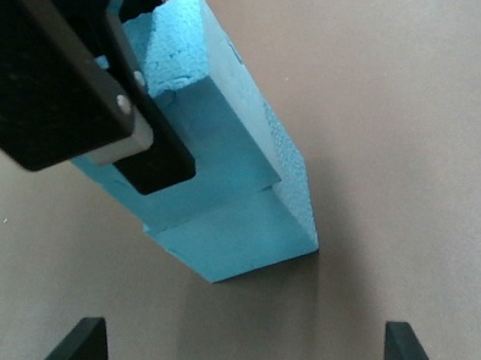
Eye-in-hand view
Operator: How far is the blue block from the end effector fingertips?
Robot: 0.052 m.
